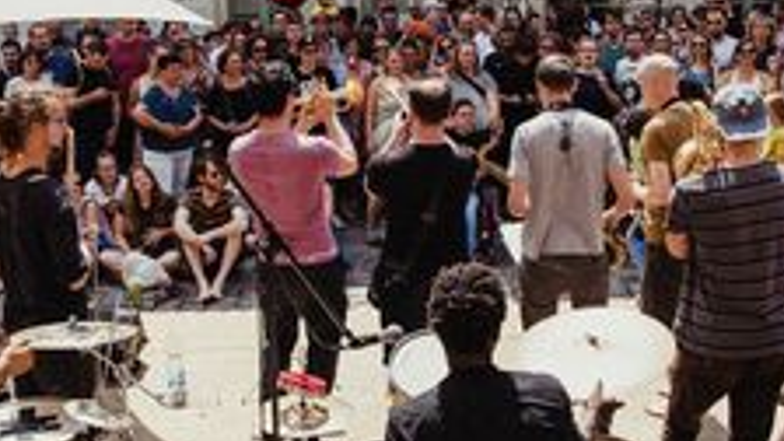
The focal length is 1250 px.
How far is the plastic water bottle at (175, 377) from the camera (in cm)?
748.0
